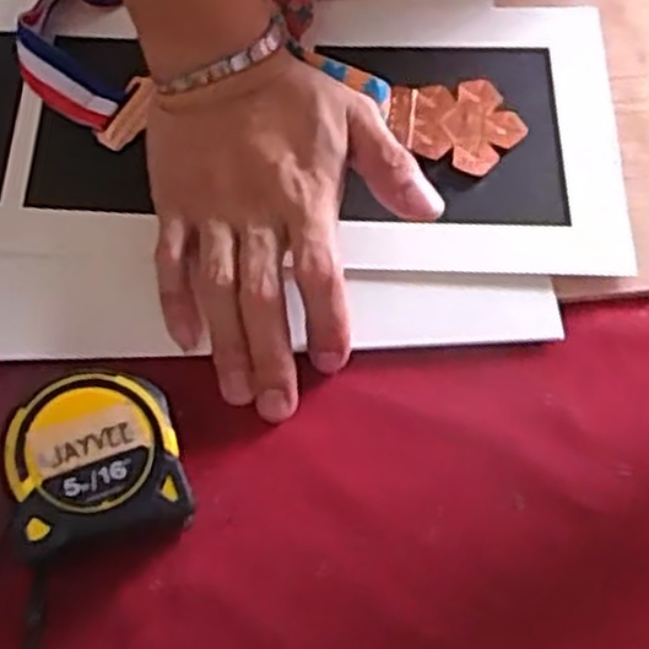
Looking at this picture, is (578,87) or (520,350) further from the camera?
(578,87)

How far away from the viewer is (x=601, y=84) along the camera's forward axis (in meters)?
0.478

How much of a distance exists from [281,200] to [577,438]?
0.155 meters

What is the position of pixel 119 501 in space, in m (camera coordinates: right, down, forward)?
(-0.075, 0.064, 0.353)

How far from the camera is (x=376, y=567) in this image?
38.9cm

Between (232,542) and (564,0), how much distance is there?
0.319 meters

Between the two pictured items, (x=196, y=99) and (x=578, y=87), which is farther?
(x=578, y=87)

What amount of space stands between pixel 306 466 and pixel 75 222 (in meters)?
0.153

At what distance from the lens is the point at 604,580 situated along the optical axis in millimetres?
386

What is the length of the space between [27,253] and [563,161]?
0.822 ft

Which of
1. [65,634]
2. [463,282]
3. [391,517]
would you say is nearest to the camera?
[65,634]

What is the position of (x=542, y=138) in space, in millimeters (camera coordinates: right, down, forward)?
(102, -88, 468)

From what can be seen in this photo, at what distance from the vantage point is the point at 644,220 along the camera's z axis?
0.451 m

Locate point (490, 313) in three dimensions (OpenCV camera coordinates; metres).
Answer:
(0.071, -0.005, 0.434)

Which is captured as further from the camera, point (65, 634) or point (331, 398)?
point (331, 398)

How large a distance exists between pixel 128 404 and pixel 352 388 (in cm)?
10.1

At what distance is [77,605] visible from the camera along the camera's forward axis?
0.366m

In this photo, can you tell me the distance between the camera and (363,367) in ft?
1.386

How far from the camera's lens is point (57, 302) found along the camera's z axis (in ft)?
1.422

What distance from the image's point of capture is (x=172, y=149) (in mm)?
425

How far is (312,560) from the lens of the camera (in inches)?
15.29

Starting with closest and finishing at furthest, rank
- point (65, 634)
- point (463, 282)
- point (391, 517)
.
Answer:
point (65, 634) < point (391, 517) < point (463, 282)

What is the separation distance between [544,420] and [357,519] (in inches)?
3.47
